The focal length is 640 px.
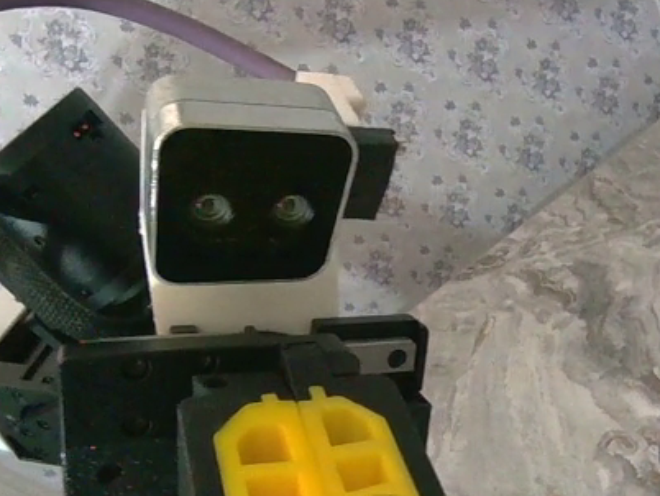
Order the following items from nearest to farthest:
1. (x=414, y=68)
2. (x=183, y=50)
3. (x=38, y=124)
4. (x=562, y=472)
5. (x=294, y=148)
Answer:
1. (x=294, y=148)
2. (x=38, y=124)
3. (x=562, y=472)
4. (x=183, y=50)
5. (x=414, y=68)

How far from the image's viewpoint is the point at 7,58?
61.9cm

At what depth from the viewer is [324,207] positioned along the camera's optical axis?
0.151 meters

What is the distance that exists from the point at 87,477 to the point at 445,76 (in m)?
0.649

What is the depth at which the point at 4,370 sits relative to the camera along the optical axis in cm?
27.5

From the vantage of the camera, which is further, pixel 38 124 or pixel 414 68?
pixel 414 68

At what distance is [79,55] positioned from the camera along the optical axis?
2.070 feet

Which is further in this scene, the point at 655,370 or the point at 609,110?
the point at 609,110

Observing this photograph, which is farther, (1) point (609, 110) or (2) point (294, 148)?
(1) point (609, 110)

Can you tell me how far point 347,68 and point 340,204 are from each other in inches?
22.60

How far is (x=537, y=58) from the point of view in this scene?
29.26 inches

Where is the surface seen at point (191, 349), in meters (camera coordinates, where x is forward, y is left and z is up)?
(0.155, 0.033, -0.024)

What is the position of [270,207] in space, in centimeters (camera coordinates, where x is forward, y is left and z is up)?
(14.7, 1.3, 0.9)

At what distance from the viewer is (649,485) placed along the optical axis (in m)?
0.403

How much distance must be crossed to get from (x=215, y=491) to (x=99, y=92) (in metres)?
0.596

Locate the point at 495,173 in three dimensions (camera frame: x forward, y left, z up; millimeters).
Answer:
(777, -201, 90)

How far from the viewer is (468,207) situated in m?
0.783

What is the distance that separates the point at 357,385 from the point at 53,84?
0.584 metres

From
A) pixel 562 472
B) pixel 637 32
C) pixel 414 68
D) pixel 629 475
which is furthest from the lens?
pixel 637 32

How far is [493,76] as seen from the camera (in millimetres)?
738

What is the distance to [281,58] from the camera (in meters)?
0.677

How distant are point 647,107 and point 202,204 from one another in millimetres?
800

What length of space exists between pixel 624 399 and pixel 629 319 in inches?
3.30
